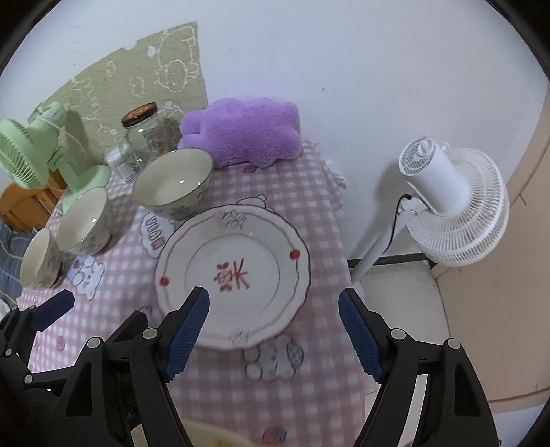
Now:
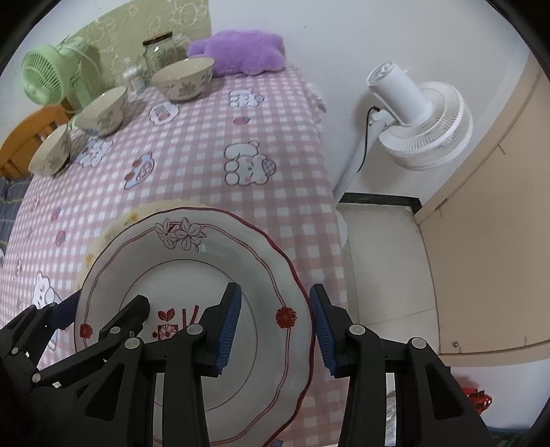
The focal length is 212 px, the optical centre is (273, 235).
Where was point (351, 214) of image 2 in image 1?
[369, 278]
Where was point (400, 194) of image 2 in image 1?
[418, 252]
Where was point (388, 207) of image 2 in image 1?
[406, 264]
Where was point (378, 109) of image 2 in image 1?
[409, 197]
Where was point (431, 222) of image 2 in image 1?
[449, 277]
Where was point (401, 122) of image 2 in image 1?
[434, 210]
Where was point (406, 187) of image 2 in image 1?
hidden
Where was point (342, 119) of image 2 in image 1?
[363, 193]
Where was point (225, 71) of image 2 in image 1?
[228, 161]
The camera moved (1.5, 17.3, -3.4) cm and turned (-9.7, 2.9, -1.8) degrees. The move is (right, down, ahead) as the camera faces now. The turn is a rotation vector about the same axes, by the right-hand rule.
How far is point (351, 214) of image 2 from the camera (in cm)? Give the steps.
Match in image 1: (369, 278)
Lens distortion: too large to triangulate
Estimated depth ~ 106.5 cm
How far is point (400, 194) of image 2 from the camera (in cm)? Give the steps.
Match in image 1: (418, 252)
Lens distortion: too large to triangulate
Estimated depth ~ 100.5 cm
